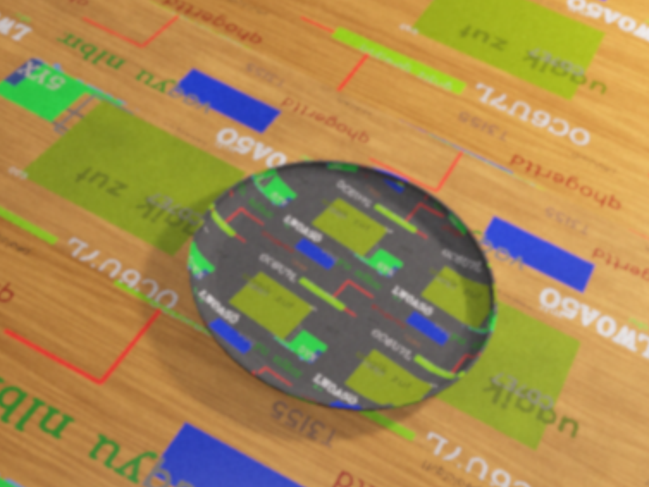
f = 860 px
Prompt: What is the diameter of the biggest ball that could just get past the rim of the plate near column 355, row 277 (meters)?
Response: 0.167 meters

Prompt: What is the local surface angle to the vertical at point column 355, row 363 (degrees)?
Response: 90°

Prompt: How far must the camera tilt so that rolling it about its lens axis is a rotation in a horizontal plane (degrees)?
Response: 42°

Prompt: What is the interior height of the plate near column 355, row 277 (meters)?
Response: 0.010 meters

